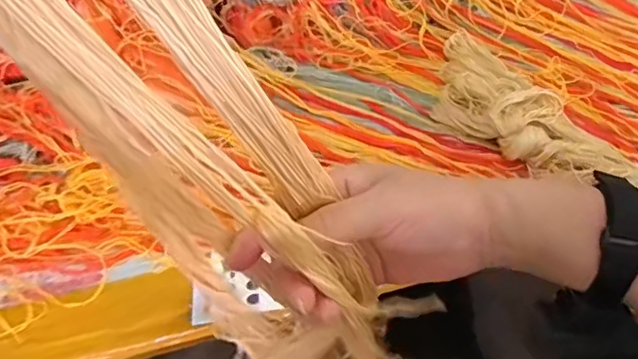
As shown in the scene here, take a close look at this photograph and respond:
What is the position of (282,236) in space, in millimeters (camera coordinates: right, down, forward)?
(-14, 25, 255)

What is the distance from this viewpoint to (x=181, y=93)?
23.59 inches

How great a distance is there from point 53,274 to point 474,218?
41.9 centimetres

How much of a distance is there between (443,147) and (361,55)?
161 mm

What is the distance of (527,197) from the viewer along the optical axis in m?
0.29

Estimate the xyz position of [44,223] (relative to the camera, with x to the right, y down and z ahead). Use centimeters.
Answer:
(-24.3, 3.8, 57.3)

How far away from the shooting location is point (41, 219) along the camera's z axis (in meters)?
0.57

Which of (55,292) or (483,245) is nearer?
(483,245)

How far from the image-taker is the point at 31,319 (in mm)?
533

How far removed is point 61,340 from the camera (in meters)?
0.53

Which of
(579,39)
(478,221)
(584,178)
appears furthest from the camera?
(579,39)

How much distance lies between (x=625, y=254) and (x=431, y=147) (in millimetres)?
283

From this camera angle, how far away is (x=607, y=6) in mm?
601

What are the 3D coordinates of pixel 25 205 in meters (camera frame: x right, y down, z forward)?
(-0.262, 0.021, 0.578)

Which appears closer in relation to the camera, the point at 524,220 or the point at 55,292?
the point at 524,220

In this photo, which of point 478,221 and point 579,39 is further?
point 579,39

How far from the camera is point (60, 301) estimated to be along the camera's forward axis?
539 mm

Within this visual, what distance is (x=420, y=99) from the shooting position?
0.58 metres

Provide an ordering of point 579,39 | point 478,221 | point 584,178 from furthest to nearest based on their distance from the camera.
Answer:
point 579,39, point 584,178, point 478,221

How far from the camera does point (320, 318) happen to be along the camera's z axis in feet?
0.93

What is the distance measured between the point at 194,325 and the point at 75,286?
118 mm

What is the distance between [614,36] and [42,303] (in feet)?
2.13

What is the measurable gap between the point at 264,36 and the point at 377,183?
42.4 centimetres
